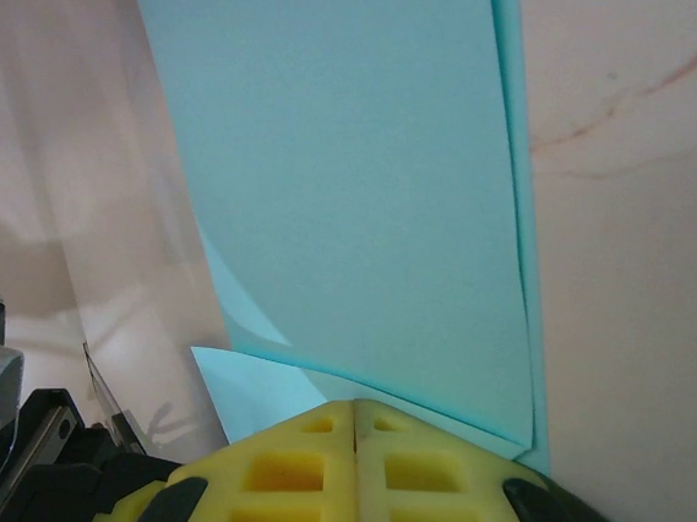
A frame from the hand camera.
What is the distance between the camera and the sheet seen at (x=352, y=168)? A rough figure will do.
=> 8 cm.
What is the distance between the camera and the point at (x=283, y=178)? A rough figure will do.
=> 9 cm.
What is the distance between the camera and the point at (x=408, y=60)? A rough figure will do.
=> 6 cm.
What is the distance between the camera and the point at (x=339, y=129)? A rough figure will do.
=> 8 cm.
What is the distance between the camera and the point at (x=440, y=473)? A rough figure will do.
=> 7 cm.
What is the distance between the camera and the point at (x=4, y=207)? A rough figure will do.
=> 58 cm.
